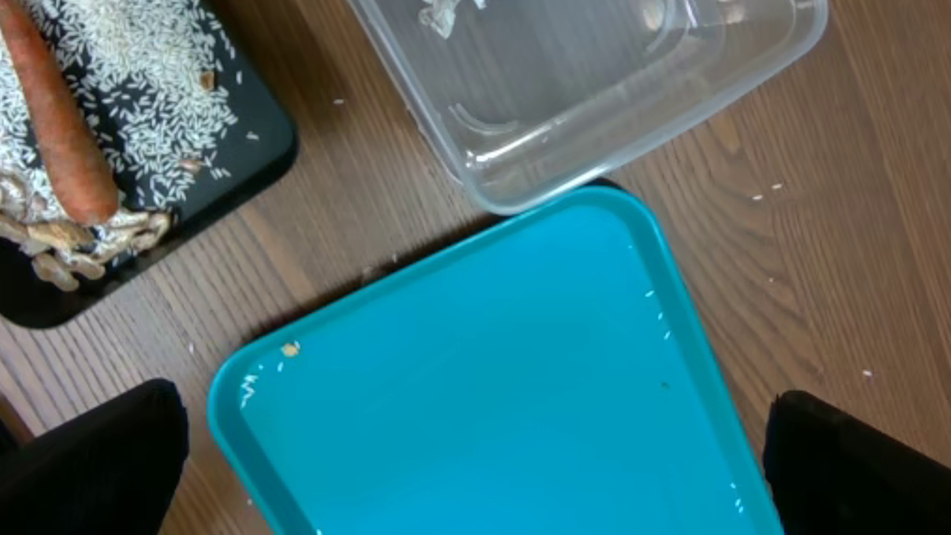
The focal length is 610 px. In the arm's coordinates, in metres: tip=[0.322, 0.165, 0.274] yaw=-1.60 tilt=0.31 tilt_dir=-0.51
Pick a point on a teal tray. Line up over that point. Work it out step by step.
Teal tray: pixel (496, 400)
Going straight down, the gripper lands at: (409, 173)
Gap right in the image ≈ 0.054 m
Gap up in the image ≈ -0.151 m
Image right, in the arm's axes = (cos(yaw), sin(yaw)) = (cos(-1.60), sin(-1.60)) = (-0.029, -1.000)
Image up, in the arm's axes = (-sin(yaw), cos(yaw)) = (1.000, -0.029)
Move = gap right × image right + gap up × image up = 0.054 × (-0.029, -1.000) + (-0.151) × (1.000, -0.029) = (-0.153, -0.050) m
Goal = tip + move = (0.322, 0.165) + (-0.153, -0.050) = (0.169, 0.115) m
Length of the move = √((-0.153)² + (-0.050)²) = 0.161 m
Lined up already (within 0.02 m)? 0.161 ≥ 0.02, so no
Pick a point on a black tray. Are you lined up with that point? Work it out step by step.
Black tray: pixel (29, 301)
Going straight down, the gripper lands at: (409, 173)
Gap right in the image ≈ -0.212 m
Gap up in the image ≈ -0.067 m
Image right, in the arm's axes = (cos(yaw), sin(yaw)) = (cos(-1.60), sin(-1.60)) = (-0.029, -1.000)
Image up, in the arm's axes = (-sin(yaw), cos(yaw)) = (1.000, -0.029)
Move = gap right × image right + gap up × image up = -0.212 × (-0.029, -1.000) + (-0.067) × (1.000, -0.029) = (-0.061, 0.214) m
Goal = tip + move = (0.322, 0.165) + (-0.061, 0.214) = (0.261, 0.379) m
Length of the move = √((-0.061)² + 0.214²) = 0.223 m
Lined up (within 0.02 m)? 0.223 ≥ 0.02, so no
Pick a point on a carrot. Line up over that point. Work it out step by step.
Carrot: pixel (74, 160)
Going straight down, the gripper lands at: (409, 173)
Gap right in the image ≈ -0.173 m
Gap up in the image ≈ 0.013 m
Image right, in the arm's axes = (cos(yaw), sin(yaw)) = (cos(-1.60), sin(-1.60)) = (-0.029, -1.000)
Image up, in the arm's axes = (-sin(yaw), cos(yaw)) = (1.000, -0.029)
Move = gap right × image right + gap up × image up = -0.173 × (-0.029, -1.000) + 0.013 × (1.000, -0.029) = (0.018, 0.173) m
Goal = tip + move = (0.322, 0.165) + (0.018, 0.173) = (0.340, 0.338) m
Length of the move = √(0.018² + 0.173²) = 0.174 m
Lined up already (within 0.02 m)? 0.174 ≥ 0.02, so no
